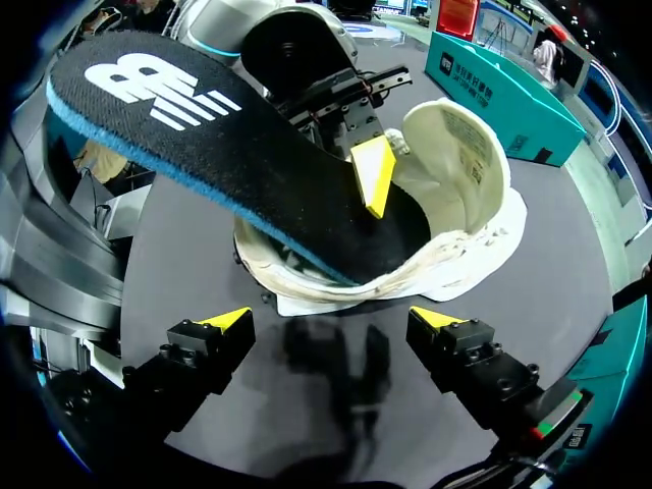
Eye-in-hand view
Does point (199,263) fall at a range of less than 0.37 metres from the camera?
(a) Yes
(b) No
(a) Yes
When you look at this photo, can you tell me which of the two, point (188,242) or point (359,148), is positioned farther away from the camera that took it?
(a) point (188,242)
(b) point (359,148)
(a) point (188,242)
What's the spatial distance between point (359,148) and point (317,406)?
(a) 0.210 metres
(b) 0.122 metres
(a) 0.210 metres
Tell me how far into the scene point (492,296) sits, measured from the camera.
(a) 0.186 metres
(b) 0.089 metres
(a) 0.186 metres
